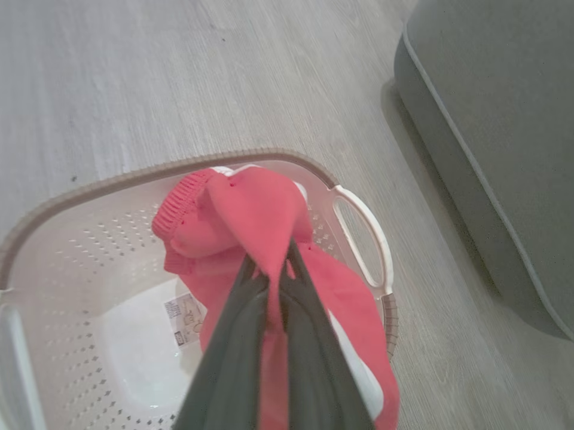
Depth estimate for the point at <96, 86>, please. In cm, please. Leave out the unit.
41.6

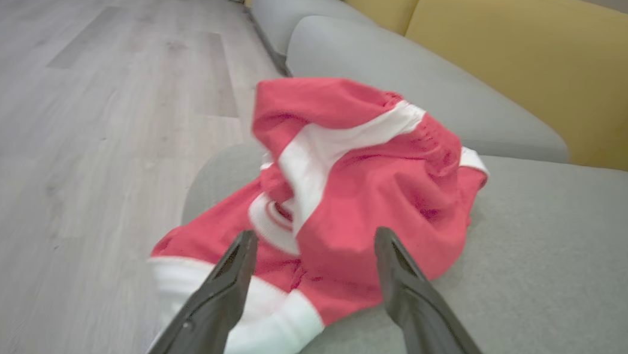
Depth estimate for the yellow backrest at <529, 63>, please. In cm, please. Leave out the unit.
102.1

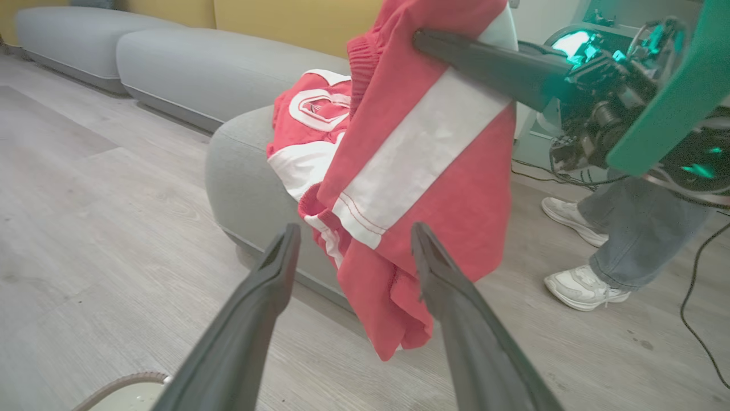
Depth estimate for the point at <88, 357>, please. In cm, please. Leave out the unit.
48.3

